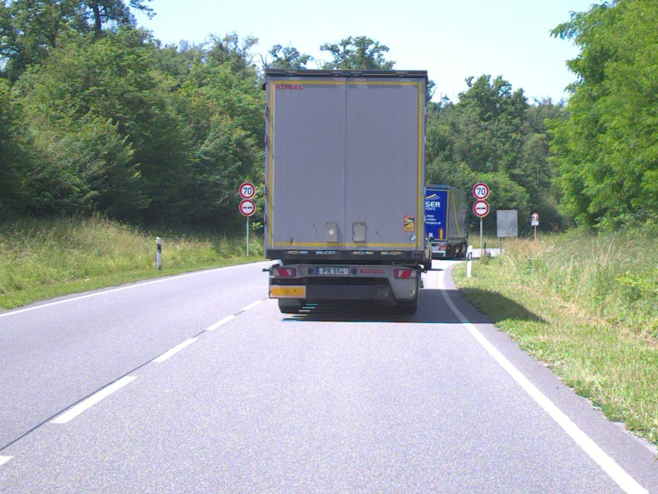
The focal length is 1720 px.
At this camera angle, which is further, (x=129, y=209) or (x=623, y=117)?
(x=129, y=209)

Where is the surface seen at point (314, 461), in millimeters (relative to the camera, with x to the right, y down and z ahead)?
(-95, 1370, 11079)

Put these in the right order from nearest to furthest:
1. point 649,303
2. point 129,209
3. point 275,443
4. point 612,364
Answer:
point 275,443, point 612,364, point 649,303, point 129,209

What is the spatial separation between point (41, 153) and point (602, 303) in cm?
3250

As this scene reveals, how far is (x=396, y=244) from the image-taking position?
2645 cm

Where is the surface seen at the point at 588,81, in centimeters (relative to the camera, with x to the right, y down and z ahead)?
(959, -607, 6332)

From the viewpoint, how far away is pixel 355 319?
2741 cm

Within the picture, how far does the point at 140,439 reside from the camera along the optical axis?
1217 cm

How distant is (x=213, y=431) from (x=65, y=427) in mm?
1126

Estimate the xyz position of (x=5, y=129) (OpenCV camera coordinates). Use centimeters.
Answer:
(-1035, -374, 5530)

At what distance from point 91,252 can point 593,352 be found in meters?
33.3

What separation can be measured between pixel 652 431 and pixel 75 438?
166 inches

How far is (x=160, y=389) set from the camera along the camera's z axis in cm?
1587

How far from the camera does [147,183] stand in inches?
3158

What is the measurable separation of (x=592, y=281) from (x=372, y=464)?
975 inches

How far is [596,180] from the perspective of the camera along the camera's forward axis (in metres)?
68.5

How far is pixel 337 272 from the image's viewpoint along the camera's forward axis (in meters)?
26.6

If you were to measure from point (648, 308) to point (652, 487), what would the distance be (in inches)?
672

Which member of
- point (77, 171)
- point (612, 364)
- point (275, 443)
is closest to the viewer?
point (275, 443)

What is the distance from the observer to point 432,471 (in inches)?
418

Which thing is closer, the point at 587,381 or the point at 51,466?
the point at 51,466

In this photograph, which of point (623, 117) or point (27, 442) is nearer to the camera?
point (27, 442)

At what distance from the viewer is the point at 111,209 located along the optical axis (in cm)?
7466
